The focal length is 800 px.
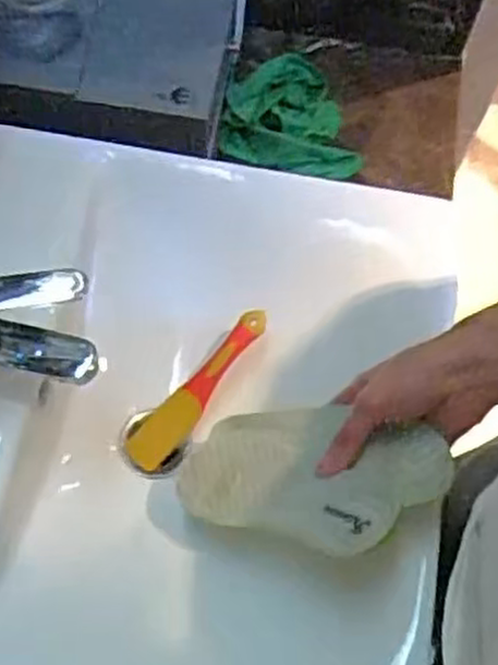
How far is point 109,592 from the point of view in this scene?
0.568 meters

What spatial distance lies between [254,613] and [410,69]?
65.6 centimetres

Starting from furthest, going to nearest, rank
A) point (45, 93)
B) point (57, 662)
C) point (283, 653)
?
point (45, 93) > point (283, 653) > point (57, 662)

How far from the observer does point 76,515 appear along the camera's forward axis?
23.62 inches

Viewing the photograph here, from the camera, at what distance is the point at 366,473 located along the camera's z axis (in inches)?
20.96

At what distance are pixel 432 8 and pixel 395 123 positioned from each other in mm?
126

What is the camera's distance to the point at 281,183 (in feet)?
2.349

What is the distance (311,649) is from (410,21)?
2.241ft

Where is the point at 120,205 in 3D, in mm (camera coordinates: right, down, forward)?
(-115, -111, 713)

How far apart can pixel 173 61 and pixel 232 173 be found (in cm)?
14.7

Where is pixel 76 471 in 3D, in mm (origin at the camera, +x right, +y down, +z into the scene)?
(-141, 114, 642)

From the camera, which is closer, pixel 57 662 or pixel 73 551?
pixel 57 662

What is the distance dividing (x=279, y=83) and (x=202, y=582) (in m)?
0.512

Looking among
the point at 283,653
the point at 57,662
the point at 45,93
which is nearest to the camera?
the point at 57,662

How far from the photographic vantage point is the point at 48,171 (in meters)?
0.691

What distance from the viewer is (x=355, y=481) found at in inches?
20.92

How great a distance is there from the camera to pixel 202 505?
56.7 centimetres

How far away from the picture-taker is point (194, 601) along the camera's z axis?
1.937ft

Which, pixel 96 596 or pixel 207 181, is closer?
pixel 96 596

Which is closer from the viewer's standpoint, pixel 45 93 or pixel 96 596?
pixel 96 596

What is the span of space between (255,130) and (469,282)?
84.6 cm

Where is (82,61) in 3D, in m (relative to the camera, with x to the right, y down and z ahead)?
(-0.149, -0.239, 0.722)

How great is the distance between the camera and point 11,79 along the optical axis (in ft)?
2.275
